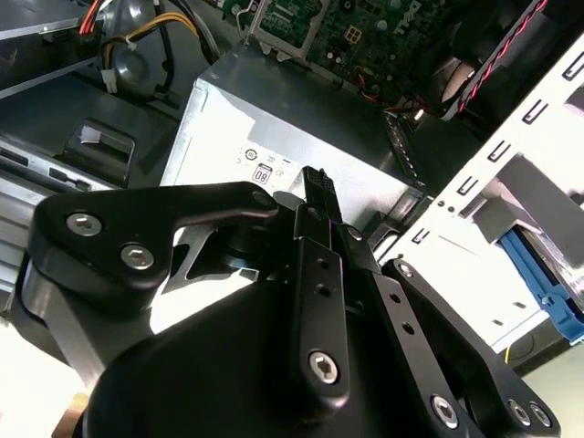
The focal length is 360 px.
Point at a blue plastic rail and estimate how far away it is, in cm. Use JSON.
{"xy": [533, 269], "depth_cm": 31.3}
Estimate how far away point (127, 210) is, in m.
0.08
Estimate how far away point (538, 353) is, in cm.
177.9
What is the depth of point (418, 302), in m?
0.11
